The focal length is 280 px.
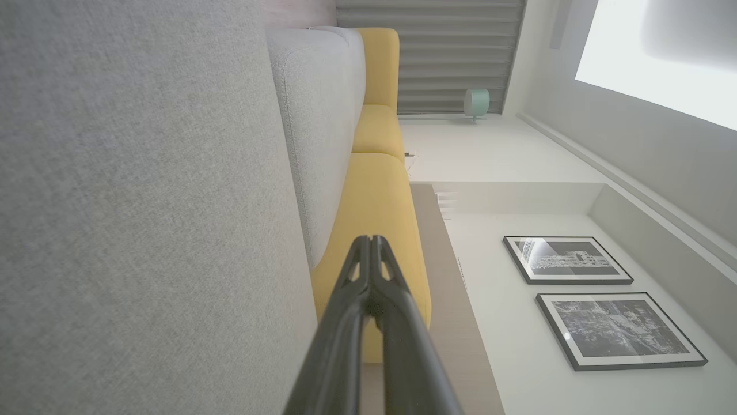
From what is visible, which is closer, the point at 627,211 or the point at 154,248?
the point at 154,248

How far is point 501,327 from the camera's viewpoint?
4.509ft

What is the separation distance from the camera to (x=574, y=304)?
1448mm

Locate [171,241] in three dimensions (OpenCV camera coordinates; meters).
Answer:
(-0.119, 0.013, 0.168)

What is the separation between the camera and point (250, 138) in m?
0.269

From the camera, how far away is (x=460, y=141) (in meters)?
2.791

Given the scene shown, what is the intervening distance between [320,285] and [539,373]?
3.451ft

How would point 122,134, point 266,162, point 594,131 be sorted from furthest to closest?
1. point 594,131
2. point 266,162
3. point 122,134

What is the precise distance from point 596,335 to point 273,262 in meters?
1.618

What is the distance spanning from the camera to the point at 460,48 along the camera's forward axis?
10.827 ft

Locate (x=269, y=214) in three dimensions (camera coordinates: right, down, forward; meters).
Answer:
(-0.109, -0.005, 0.311)

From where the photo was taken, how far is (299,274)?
0.434m

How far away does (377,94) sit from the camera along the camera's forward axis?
8.872 feet

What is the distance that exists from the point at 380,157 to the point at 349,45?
1.943ft

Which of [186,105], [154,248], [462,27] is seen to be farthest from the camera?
[462,27]

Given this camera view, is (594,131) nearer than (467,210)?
No

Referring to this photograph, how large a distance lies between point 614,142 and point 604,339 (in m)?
1.797

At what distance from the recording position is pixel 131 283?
0.142 metres

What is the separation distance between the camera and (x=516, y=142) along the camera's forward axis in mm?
2758

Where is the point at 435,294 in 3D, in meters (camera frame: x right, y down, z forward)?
(0.285, 0.321, 1.198)

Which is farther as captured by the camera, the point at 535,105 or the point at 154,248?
the point at 535,105

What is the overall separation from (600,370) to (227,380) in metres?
1.563

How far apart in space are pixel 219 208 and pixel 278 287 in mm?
150
